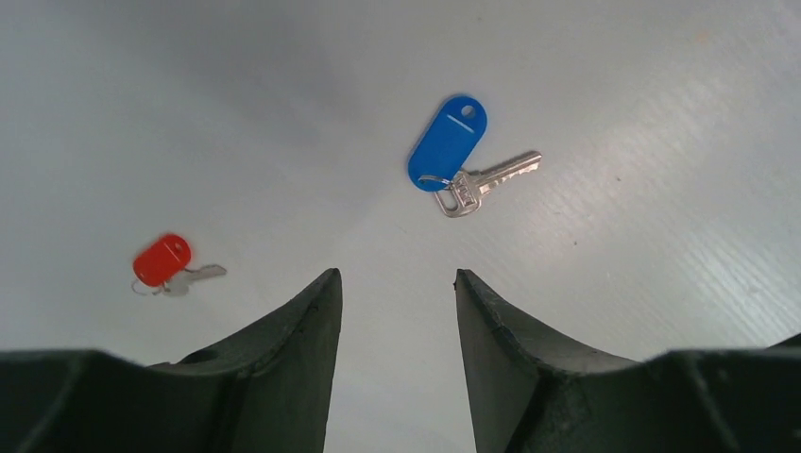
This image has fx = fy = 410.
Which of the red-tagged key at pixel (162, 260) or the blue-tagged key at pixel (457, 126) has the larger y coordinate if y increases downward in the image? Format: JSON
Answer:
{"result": "the red-tagged key"}
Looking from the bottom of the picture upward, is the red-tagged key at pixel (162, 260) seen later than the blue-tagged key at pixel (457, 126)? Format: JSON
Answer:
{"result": "no"}
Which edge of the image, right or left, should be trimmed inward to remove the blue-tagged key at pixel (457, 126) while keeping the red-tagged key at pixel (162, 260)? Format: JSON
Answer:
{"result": "right"}
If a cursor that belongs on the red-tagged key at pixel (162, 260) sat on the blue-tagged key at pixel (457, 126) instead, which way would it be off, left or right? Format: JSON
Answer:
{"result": "right"}
